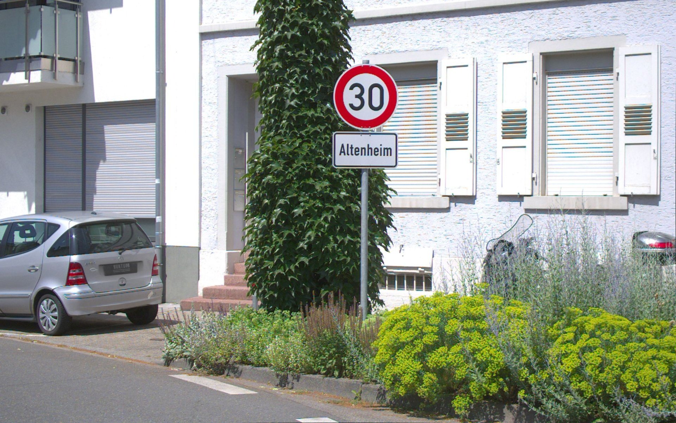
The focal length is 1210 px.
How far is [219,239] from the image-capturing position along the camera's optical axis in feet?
62.4

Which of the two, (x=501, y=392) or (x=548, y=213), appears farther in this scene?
(x=548, y=213)

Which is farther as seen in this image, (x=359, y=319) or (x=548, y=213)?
(x=548, y=213)

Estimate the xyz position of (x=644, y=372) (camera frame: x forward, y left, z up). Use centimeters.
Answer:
(797, -204, -109)

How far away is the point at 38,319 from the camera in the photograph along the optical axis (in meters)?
16.1

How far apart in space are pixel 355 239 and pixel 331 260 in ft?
1.04

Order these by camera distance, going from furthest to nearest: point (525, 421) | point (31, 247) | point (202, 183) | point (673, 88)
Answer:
point (202, 183) > point (31, 247) > point (673, 88) > point (525, 421)

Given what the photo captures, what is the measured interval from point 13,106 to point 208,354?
11.5 m

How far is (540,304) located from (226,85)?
10.2 metres

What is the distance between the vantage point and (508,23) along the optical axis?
16310mm

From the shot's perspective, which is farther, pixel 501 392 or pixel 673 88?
pixel 673 88

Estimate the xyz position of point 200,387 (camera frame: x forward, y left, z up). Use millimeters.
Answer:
(10774, 1207, -1598)

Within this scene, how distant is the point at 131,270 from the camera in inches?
629

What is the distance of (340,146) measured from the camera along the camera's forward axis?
10.9 meters

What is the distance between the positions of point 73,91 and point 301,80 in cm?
990

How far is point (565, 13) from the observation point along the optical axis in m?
15.9

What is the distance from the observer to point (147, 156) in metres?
20.1

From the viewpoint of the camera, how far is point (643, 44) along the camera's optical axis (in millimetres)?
15294

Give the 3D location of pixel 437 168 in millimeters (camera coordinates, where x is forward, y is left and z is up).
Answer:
(17119, -1437, 541)

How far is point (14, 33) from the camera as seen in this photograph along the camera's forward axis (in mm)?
20210

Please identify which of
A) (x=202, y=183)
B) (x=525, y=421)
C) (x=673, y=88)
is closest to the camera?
(x=525, y=421)

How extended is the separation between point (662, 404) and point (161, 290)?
937 centimetres

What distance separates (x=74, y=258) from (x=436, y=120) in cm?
539
